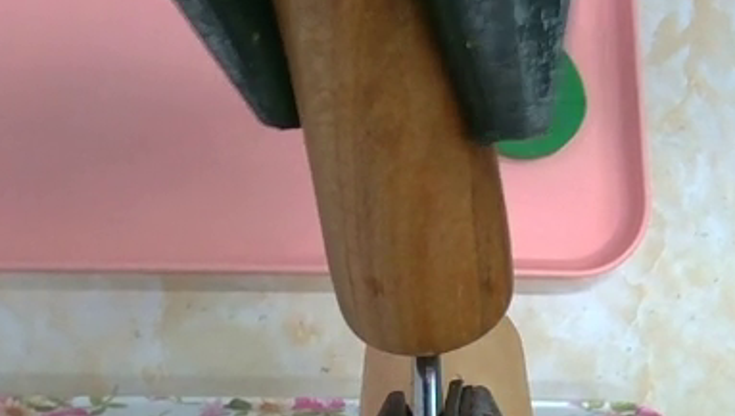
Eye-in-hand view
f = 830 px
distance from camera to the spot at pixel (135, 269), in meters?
0.32 m
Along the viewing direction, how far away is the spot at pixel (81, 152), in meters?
0.34 m
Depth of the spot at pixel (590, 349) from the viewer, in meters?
0.34 m
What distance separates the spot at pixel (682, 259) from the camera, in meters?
0.35 m
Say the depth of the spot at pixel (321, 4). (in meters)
0.10 m
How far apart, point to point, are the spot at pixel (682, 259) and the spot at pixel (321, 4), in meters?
0.29 m
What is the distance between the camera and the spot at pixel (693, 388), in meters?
0.34 m
